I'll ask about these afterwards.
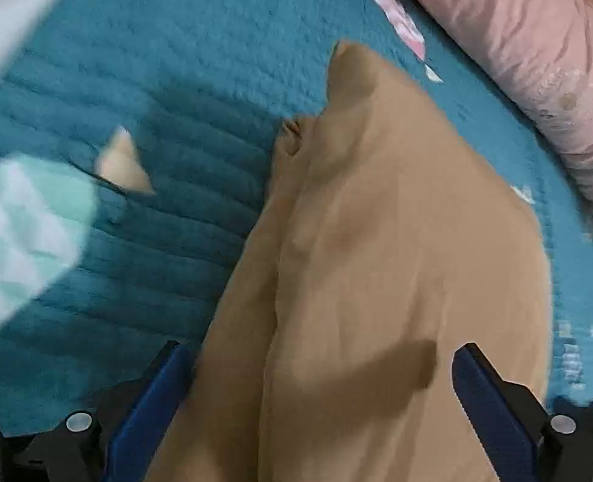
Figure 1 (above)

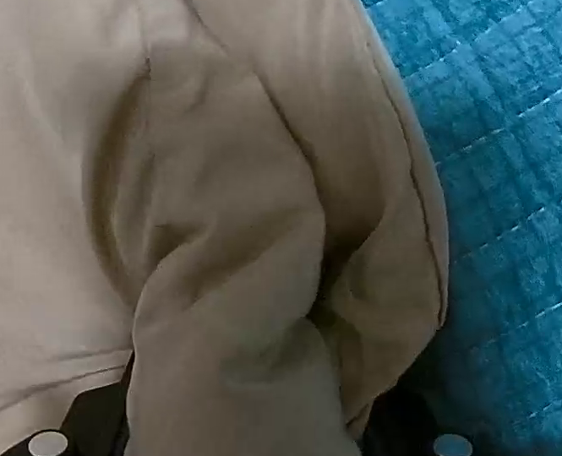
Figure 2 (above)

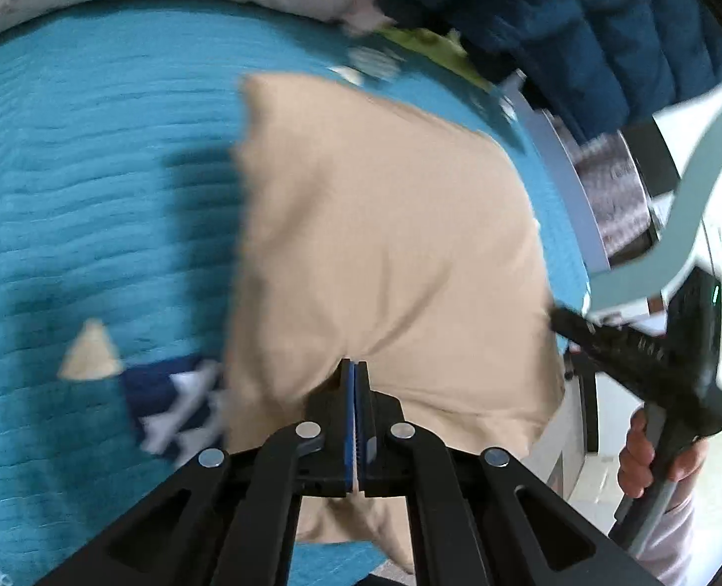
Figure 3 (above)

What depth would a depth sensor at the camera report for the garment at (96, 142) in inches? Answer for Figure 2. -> 4.3
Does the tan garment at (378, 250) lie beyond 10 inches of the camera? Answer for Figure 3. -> no
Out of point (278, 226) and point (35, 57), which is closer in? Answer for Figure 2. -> point (278, 226)
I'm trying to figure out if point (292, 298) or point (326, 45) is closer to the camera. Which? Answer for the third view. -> point (292, 298)
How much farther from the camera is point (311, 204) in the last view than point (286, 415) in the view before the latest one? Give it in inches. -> 1.0
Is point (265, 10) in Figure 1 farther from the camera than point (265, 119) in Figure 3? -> yes
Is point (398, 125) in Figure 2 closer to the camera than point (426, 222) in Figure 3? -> yes
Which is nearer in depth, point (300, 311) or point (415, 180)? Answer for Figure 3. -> point (300, 311)
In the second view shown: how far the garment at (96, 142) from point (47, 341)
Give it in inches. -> 2.2
